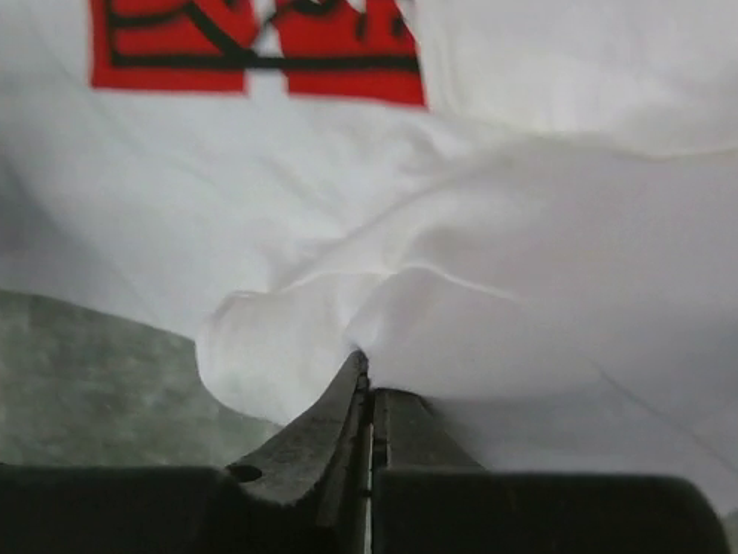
Which is more close to camera, the spot at 395,359 or the spot at 20,197?
A. the spot at 20,197
B. the spot at 395,359
Answer: B.
Give me the range from the camera to the spot at 582,12.
A. 0.179 metres
B. 0.084 metres
Answer: A.
What's the straight distance from the spot at 552,203 over to the spot at 247,66?
A. 0.394 metres
B. 0.140 metres
C. 0.235 metres
D. 0.084 metres
Answer: B.
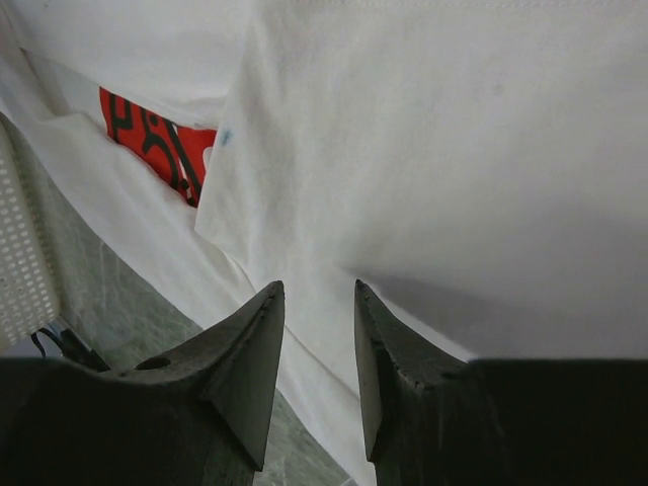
Which is more close to camera, the spot at 64,148 or the spot at 406,73?
A. the spot at 406,73
B. the spot at 64,148
Answer: A.
Give me the range from the camera to the spot at 276,438.
A. 0.105 metres
B. 0.169 metres
C. 0.065 metres
D. 0.273 metres
Answer: D.
What's the straight distance from the spot at 374,338 over to the spot at 406,73?
A. 0.086 metres
B. 0.050 metres
Answer: A.
